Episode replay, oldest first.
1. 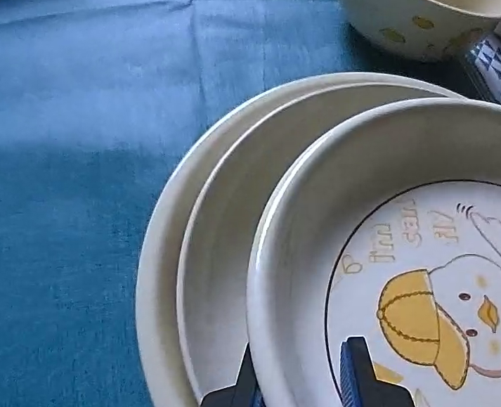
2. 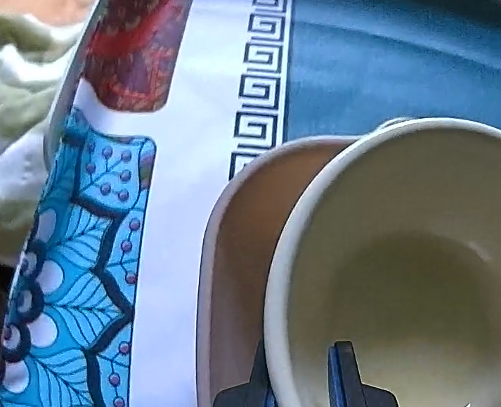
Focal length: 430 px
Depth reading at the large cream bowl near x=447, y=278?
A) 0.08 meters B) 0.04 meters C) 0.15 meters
C)
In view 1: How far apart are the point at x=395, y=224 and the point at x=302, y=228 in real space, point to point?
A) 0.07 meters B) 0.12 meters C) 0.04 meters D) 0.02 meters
C)
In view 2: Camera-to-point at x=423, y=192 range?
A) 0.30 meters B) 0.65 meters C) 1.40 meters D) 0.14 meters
D)
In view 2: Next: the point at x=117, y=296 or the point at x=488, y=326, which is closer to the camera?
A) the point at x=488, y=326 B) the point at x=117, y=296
A)
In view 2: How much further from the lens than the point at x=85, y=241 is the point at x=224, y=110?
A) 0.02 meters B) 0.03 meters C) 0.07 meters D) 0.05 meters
B)
